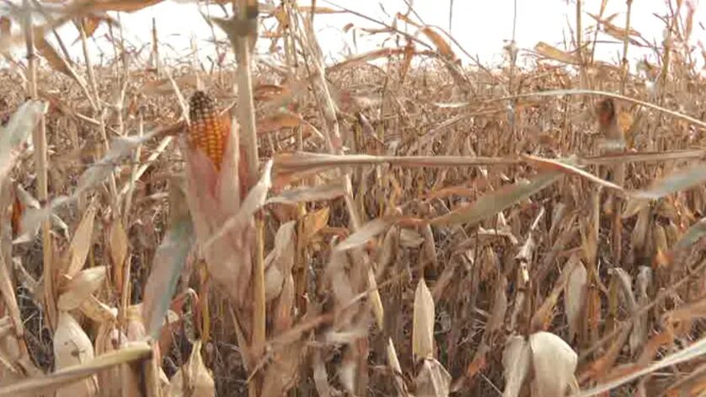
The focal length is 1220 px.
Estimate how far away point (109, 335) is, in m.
1.78
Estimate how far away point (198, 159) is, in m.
1.39
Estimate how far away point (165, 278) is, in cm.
142.6
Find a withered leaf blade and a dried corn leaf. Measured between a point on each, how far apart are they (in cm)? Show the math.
Withered leaf blade: pixel (496, 201), depth ≈ 138.8 cm
Dried corn leaf: pixel (168, 265), depth ≈ 142.9 cm
Gap in the image plane ≈ 38.8 cm
Depth gap = 142.9 − 138.8 = 4.1 cm
Total distance = √(gap in the image plane² + depth gap²) = √(38.8² + 4.1²) = 39.0 cm
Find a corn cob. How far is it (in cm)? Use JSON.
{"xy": [207, 127], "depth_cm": 140.4}
